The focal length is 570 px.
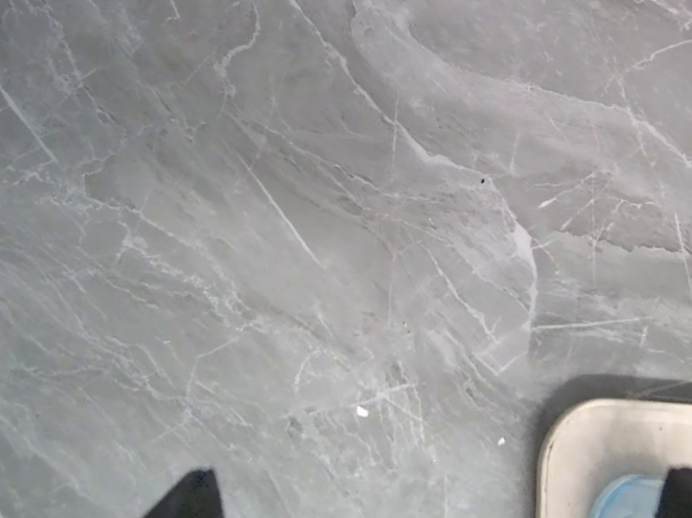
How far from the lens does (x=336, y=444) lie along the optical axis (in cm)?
28.0

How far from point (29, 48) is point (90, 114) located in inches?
1.62

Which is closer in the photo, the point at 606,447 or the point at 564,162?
the point at 606,447

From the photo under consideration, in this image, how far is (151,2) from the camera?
0.985 ft

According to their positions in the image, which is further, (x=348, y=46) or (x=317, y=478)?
(x=348, y=46)

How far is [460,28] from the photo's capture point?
1.032ft

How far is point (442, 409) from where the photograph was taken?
0.937ft

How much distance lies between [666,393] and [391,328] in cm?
15.5

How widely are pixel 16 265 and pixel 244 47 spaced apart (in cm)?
13.7

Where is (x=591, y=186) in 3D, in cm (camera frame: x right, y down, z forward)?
(14.1, -3.9, 30.8)

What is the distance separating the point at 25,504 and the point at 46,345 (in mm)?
57

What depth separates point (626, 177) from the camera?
311 millimetres

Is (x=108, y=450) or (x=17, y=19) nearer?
(x=108, y=450)

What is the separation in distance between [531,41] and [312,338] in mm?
202

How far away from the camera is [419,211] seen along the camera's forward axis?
298mm

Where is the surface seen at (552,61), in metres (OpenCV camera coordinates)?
(0.123, -0.111, 0.317)

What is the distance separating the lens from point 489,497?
28.2 centimetres

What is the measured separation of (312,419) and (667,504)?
0.20 metres

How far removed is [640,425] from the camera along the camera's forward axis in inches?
11.37

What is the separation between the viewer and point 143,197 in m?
0.29

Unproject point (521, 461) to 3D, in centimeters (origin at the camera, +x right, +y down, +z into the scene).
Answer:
(8.8, 9.2, 28.5)
